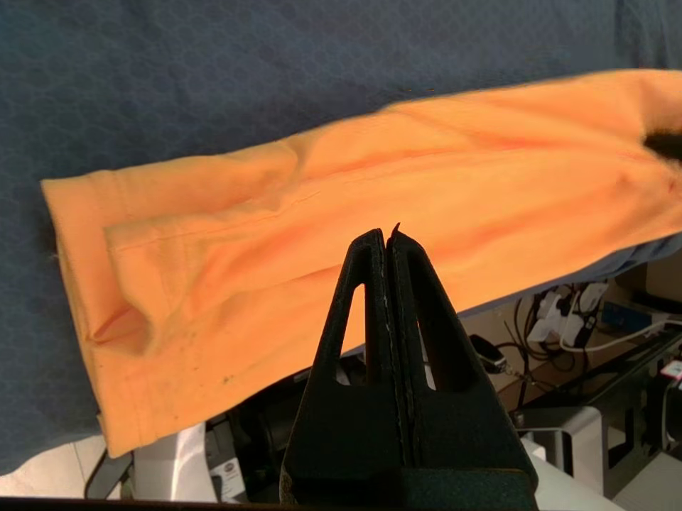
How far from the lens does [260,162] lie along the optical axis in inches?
6.97

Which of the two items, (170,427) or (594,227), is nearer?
(170,427)

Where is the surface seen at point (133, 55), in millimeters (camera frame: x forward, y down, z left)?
(163, -70, 73)

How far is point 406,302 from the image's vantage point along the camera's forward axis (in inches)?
4.05

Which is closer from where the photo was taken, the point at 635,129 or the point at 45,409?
the point at 45,409

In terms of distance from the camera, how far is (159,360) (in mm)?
183

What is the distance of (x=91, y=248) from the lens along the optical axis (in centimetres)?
14.3

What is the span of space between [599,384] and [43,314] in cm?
50.8

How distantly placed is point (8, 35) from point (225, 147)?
0.075 m

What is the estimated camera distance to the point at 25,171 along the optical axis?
5.92 inches

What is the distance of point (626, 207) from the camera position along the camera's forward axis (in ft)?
1.127

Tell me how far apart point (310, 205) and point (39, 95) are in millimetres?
97

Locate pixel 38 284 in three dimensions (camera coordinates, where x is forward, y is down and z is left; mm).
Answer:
(161, 10, 106)

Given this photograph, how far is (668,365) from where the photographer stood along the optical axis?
20.52 inches

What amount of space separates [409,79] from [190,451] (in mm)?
505

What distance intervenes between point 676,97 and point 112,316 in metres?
0.372

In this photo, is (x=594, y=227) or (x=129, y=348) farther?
(x=594, y=227)

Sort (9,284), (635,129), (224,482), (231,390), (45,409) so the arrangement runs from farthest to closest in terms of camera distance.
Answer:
(224,482) > (635,129) > (231,390) > (45,409) > (9,284)

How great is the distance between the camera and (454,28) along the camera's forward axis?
0.239 meters

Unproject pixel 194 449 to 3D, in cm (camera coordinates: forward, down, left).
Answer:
(55.4, 23.4, 17.7)

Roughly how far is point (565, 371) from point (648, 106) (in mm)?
1115

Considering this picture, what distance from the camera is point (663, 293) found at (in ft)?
3.976

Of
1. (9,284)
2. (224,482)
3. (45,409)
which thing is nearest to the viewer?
(9,284)
